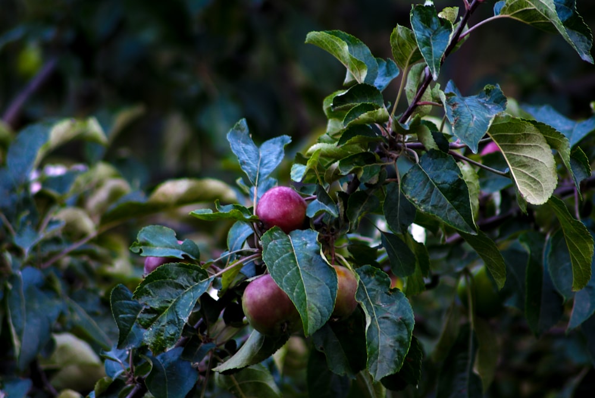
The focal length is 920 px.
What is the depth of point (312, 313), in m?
0.73
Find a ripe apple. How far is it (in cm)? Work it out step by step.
Location: (269, 307)
Opposite edges: (248, 284), (292, 332)
Size in pixels = √((292 − 248)² + (332 − 284)²) = 65 px
Real size ≈ 5.5 cm
Distance = focal length × real size ÷ size in pixels = 920 × 5.5 ÷ 65 = 77.8 cm
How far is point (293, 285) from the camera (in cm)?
74.0
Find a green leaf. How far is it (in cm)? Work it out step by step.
Location: (384, 321)
Opposite edges: (375, 268), (391, 373)
Size in pixels = √((391 − 375)² + (373 − 268)²) = 106 px
Real size ≈ 8.9 cm
Distance = focal length × real size ÷ size in pixels = 920 × 8.9 ÷ 106 = 77.2 cm
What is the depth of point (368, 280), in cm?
78.8
